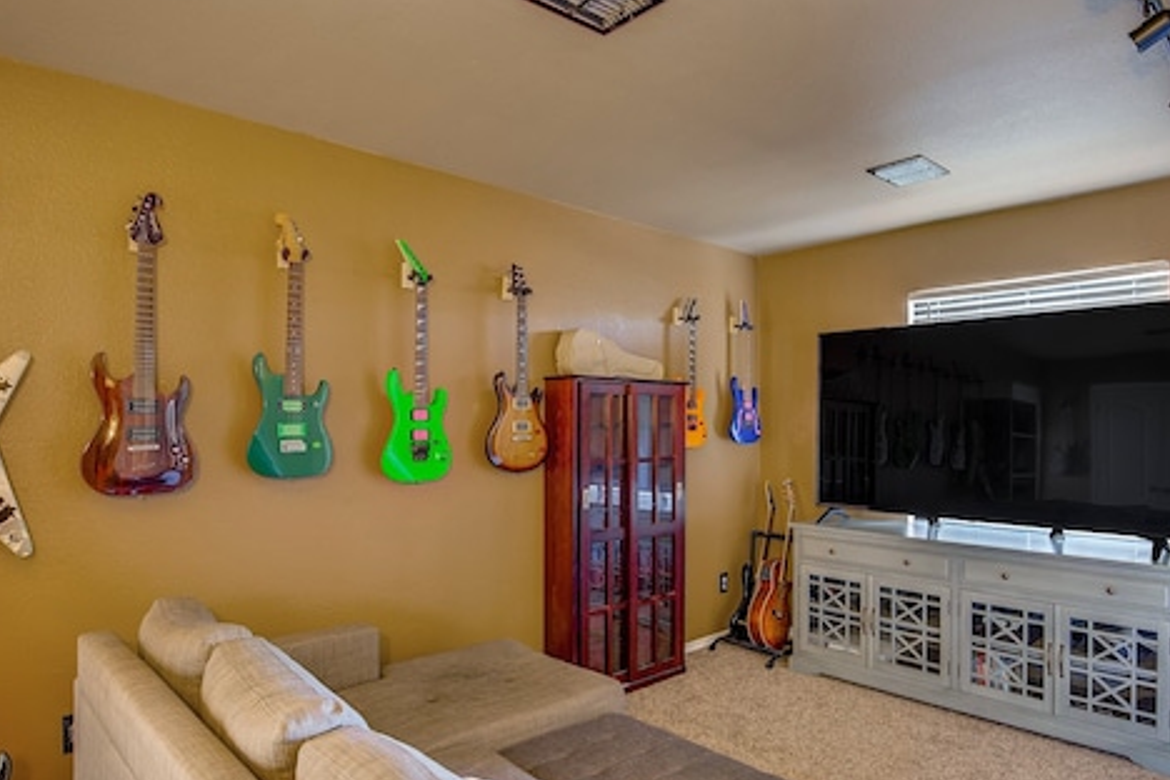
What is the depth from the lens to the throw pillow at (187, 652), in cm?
186.1
